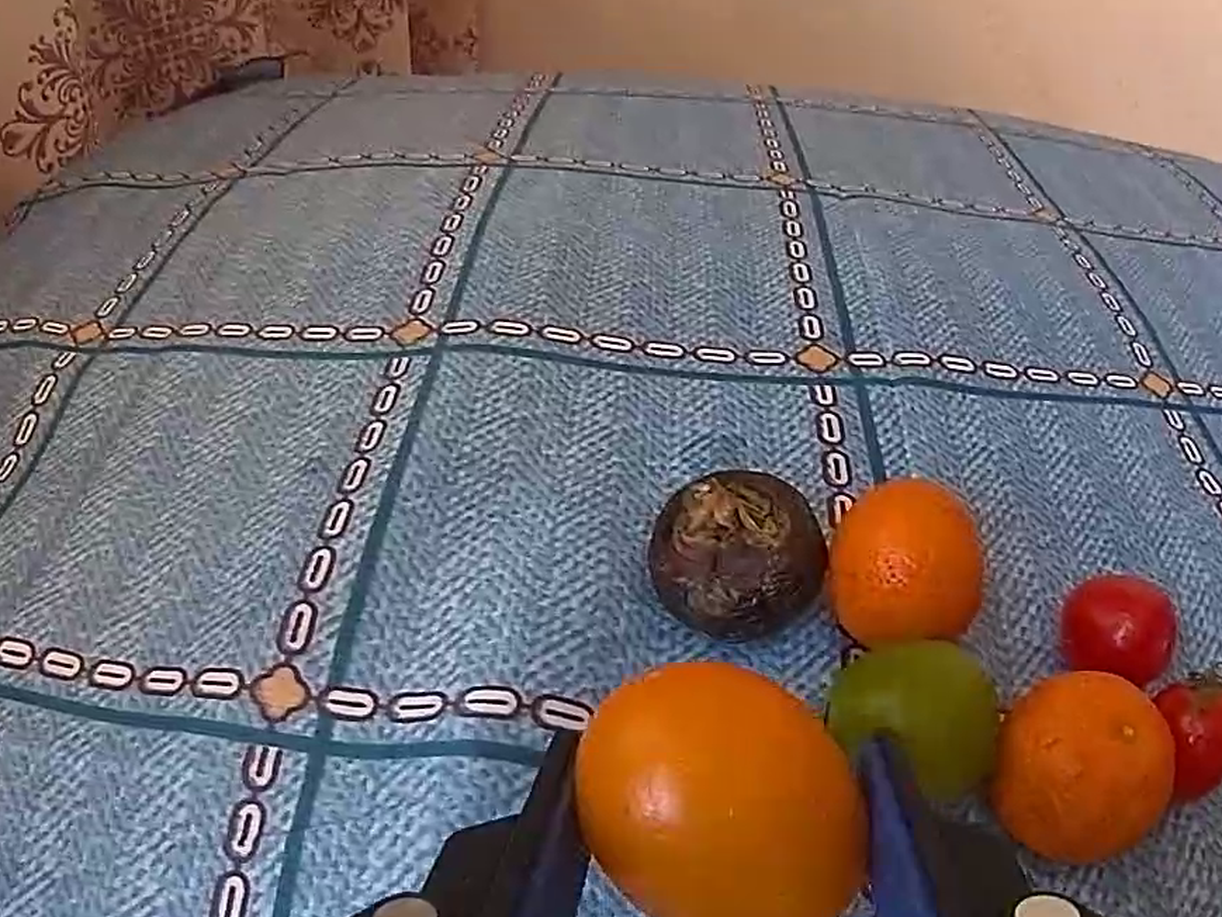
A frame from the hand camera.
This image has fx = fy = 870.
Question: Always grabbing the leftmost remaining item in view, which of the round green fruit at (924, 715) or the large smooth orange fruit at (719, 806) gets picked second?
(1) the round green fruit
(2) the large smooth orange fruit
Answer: 1

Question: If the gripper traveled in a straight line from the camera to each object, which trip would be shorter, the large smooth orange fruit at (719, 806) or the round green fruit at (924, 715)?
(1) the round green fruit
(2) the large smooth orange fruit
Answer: 2

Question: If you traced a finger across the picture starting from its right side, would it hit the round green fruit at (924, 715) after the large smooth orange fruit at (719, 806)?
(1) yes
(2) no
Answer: 2

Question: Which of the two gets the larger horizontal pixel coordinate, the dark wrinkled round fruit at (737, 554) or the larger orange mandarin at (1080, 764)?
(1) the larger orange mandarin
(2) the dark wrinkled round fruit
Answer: 1

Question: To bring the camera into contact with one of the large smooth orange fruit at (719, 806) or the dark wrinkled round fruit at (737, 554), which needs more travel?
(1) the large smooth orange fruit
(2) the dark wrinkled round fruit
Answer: 2

